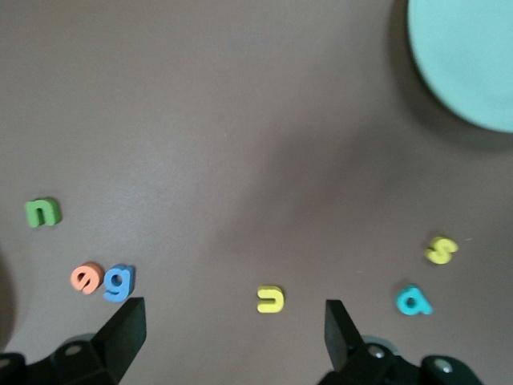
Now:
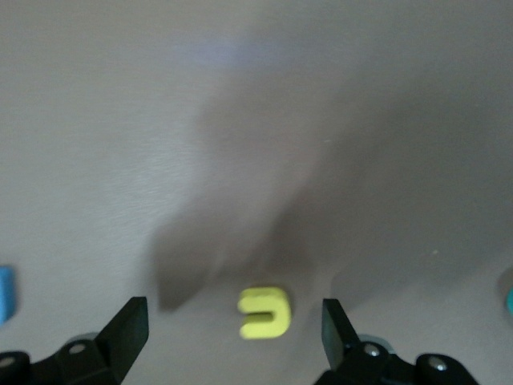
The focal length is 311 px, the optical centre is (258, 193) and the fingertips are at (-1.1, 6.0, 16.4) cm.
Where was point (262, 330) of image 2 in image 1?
[269, 308]
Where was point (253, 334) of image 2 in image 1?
[264, 310]
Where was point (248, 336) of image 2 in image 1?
[261, 311]
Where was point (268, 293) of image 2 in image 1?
[273, 288]
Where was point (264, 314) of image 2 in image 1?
[271, 300]
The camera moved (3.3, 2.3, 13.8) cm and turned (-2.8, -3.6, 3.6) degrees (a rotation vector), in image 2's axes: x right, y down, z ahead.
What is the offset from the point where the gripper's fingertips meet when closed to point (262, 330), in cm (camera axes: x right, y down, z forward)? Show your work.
In image 1: (269, 308)
Lens distortion: small
With the camera's turn undone = (269, 308) rotated by (2.8, 3.6, -3.6) degrees = (295, 290)
Parallax in y = 290 - 330 = -40 px
Pixels from centre = 290 - 193 = 97 px
Depth = (focal length * move down - pixels from centre * move ahead) / parallax = (311 * 2.3 - 97 * 13.8) / (-40) = (715.3 - 1338.6) / (-40) = -623.3 / (-40) = 15.6 cm
Right of the camera = (x - centre x) * depth / focal length = (262 - 258) * 15.6 / 311 = 0.2 cm
Down from the camera = (y - centre y) * depth / focal length = (330 - 193) * 15.6 / 311 = 6.9 cm
From the fingertips = (right, down, depth) - fingertips = (0.2, 6.9, 15.6) - (-1.1, 6.0, 16.4) = (1.3, 0.9, -0.8) cm
Between the fingers? yes
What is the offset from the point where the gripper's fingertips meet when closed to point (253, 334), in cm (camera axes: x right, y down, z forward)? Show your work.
In image 1: (264, 310)
Lens distortion: small
With the camera's turn undone = (264, 310) rotated by (2.8, 3.6, -3.6) degrees = (290, 292)
Parallax in y = 292 - 334 = -42 px
Pixels from centre = 292 - 193 = 99 px
Depth = (focal length * move down - pixels from centre * move ahead) / parallax = (311 * 2.3 - 99 * 13.8) / (-42) = (715.3 - 1366.2) / (-42) = -650.9 / (-42) = 15.5 cm
Right of the camera = (x - centre x) * depth / focal length = (253 - 258) * 15.5 / 311 = -0.2 cm
Down from the camera = (y - centre y) * depth / focal length = (334 - 193) * 15.5 / 311 = 7.0 cm
From the fingertips = (right, down, depth) - fingertips = (-0.2, 7.0, 15.5) - (-1.1, 6.0, 16.4) = (0.9, 1.0, -0.9) cm
Between the fingers? maybe
